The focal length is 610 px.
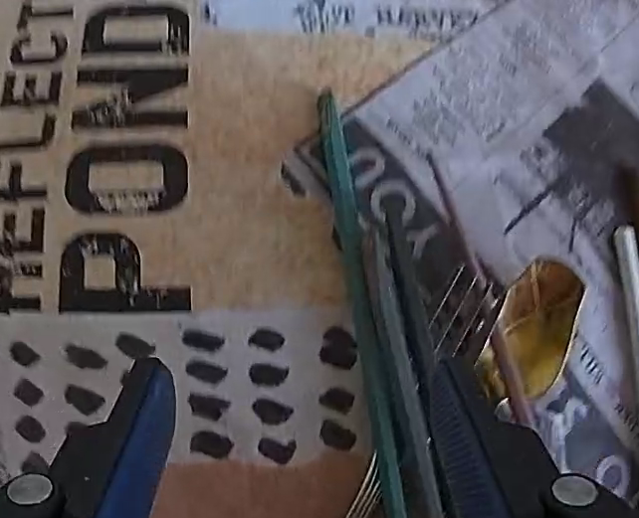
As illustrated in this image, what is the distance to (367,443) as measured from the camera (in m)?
0.18

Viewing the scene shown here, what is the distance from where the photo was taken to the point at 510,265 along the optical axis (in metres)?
0.20

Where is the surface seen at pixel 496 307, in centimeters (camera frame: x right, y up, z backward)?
(5.7, -1.6, -19.2)

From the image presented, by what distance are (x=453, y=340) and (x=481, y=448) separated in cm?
10.1

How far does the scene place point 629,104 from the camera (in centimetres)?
24.3

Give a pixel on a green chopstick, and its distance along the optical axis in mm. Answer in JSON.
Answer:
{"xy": [370, 365], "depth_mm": 182}

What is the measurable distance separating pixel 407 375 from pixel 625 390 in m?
0.09

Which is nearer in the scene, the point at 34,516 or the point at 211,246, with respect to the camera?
the point at 34,516

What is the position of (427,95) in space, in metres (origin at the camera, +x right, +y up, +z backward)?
(0.041, 0.062, -0.225)

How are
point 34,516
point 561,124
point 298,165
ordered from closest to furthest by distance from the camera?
point 34,516
point 298,165
point 561,124

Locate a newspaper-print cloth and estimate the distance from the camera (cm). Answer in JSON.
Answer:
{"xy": [49, 366], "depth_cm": 16.7}

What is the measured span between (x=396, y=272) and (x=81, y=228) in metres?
0.10

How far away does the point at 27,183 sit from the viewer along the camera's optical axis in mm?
185

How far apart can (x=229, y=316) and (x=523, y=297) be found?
0.09 metres

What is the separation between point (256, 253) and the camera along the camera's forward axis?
0.627 ft

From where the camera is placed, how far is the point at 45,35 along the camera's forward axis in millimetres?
206

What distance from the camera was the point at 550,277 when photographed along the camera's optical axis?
192mm

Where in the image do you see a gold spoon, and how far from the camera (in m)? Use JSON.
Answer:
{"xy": [542, 310], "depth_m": 0.189}

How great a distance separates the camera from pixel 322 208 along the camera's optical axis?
7.90 inches

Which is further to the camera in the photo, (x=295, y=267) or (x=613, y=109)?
(x=613, y=109)
